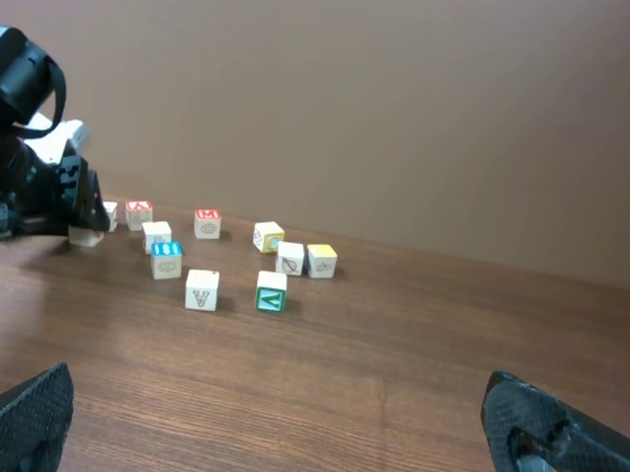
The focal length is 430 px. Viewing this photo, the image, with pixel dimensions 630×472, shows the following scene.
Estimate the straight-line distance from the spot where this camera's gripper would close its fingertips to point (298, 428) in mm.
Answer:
250

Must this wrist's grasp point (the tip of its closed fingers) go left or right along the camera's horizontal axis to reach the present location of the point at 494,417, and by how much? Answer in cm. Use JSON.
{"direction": "right", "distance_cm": 4.7}

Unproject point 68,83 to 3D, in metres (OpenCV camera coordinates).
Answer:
(-0.352, -0.219, 0.576)

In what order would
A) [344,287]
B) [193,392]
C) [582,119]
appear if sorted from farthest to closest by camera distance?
[582,119] → [344,287] → [193,392]

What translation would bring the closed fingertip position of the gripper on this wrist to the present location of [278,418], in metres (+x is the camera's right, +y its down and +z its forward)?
(-0.019, 0.105, 0.229)

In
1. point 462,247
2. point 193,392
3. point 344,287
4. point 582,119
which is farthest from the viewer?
point 462,247

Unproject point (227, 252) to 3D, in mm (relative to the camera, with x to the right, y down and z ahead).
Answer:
(-113, 21, 543)

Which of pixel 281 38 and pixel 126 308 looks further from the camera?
pixel 281 38

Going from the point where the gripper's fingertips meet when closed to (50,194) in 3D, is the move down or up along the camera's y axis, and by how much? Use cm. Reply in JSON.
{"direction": "up", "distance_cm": 7.8}

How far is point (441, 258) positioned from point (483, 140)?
17.5 cm

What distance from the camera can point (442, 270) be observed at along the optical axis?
0.61m

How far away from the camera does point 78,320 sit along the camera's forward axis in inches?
14.73

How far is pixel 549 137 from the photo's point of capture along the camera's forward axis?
1.894 feet

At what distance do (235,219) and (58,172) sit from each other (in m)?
0.26

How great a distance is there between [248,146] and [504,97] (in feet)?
1.12

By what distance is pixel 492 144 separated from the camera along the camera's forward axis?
58.4 centimetres

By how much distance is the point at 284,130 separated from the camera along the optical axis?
589mm

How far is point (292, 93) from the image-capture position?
0.57m

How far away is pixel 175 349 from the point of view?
36.7 centimetres

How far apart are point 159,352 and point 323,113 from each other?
37.4 cm

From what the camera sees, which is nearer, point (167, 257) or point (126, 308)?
point (126, 308)

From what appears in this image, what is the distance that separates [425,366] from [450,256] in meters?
0.28

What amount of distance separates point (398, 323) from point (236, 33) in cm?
40.9

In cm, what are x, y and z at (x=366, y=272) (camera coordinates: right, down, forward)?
(6.6, 4.7, 56.3)

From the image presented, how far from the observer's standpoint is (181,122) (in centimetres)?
59.1

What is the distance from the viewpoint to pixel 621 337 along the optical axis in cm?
52.8

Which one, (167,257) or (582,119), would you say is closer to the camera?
(167,257)
